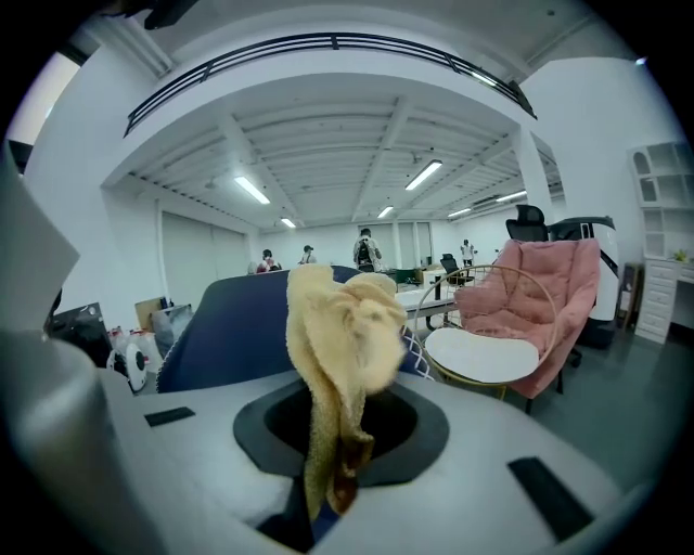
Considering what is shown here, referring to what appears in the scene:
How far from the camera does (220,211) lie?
354.4cm

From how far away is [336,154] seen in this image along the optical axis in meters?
2.355

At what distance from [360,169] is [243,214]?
3.537 m

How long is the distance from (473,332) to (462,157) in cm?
354.7

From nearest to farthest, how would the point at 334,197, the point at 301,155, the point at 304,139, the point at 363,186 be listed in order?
the point at 304,139, the point at 301,155, the point at 363,186, the point at 334,197

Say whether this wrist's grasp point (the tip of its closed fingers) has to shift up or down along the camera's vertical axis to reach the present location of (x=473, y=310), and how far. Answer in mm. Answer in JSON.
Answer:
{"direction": "down", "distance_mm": 105}

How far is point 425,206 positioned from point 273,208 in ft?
16.213

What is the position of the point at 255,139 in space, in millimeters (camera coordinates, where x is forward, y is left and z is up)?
(1611, 1235, 1901)

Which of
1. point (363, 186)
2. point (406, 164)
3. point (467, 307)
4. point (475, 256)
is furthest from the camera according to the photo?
point (475, 256)

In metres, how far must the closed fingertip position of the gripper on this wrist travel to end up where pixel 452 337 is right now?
0.731

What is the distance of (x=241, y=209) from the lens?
3.790 metres

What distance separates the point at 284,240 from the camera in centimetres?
567.8

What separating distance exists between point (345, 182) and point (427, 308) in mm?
3474

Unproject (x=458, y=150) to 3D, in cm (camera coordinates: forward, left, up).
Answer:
(213.3, -201.3, 235.7)

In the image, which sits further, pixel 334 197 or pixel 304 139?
pixel 334 197

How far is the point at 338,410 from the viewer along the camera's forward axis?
6.5 cm

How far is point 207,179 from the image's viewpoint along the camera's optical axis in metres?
2.070

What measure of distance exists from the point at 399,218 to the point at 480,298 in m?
5.483

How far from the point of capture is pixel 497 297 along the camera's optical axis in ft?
2.424

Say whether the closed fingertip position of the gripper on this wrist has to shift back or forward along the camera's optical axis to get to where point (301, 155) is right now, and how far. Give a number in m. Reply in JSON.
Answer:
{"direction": "forward", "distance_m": 2.040}

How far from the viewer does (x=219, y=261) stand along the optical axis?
375.4cm

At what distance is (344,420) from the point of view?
64mm

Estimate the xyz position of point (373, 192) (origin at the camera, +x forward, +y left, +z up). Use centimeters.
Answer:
(407.8, -72.3, 238.4)

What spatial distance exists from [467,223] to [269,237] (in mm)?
7309

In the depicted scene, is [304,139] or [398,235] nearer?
[304,139]

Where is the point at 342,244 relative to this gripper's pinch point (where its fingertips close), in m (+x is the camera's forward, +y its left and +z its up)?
(5.681, 0.168, 1.339)
